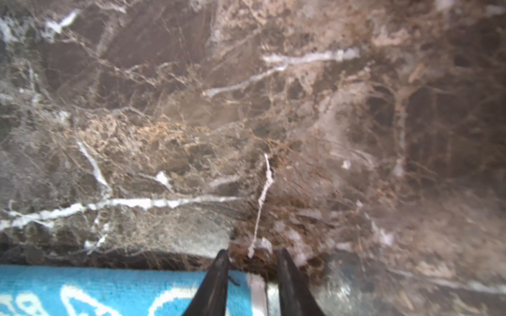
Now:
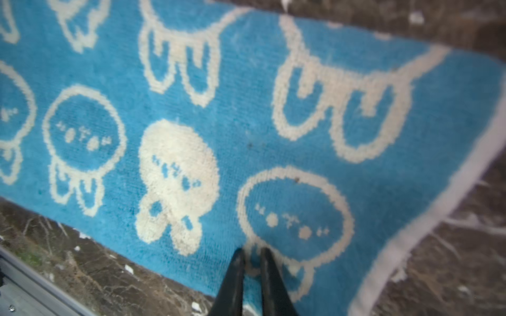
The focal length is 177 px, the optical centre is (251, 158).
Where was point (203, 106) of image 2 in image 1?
out of view
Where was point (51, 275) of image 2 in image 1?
out of view
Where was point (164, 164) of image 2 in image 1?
out of view
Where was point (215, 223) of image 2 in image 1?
out of view
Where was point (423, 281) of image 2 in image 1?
out of view
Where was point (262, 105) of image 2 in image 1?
out of view
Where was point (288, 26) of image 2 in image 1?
out of view
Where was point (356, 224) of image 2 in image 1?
out of view
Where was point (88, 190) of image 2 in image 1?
out of view
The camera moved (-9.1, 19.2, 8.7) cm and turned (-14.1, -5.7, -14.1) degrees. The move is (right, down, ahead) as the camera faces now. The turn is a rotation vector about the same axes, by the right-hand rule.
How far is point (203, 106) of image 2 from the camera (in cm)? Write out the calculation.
In image 1: out of view, so can't triangulate
Estimated depth ≈ 7.6 cm
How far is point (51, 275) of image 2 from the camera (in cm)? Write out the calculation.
In image 1: out of view, so can't triangulate
Estimated depth ≈ 19.1 cm
